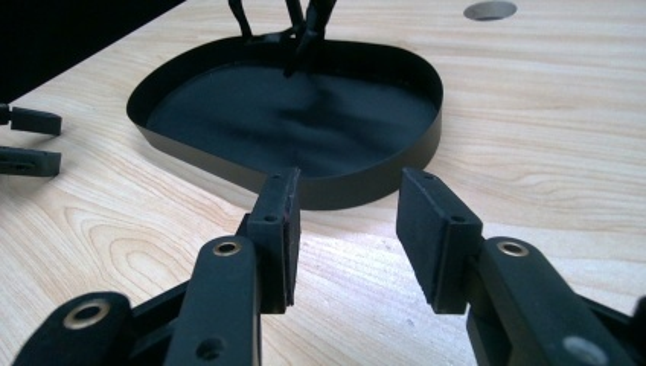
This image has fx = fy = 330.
[request] Depth estimate for point x=354, y=226, please.
[reply] About 19.5cm from the camera.
[request] Where along the depth axis is point x=267, y=324, counting from the camera?
[reply] The depth is 16.6cm.
[request] At what distance from the camera does point x=450, y=287 appear?
[reply] It's roughly 7.7cm from the lens.
[request] Looking at this photo, is point x=378, y=180 or point x=142, y=122 farther from where the picture was taken?
[reply] point x=142, y=122
[request] What depth does the camera see point x=434, y=32 at?
[reply] About 33.1cm.
[request] What is the distance between point x=354, y=226 and point x=267, y=324, measured point to point?
[reply] The distance is about 7.1cm.
[request] Give me the depth of point x=562, y=55.
[reply] Its depth is about 26.2cm.
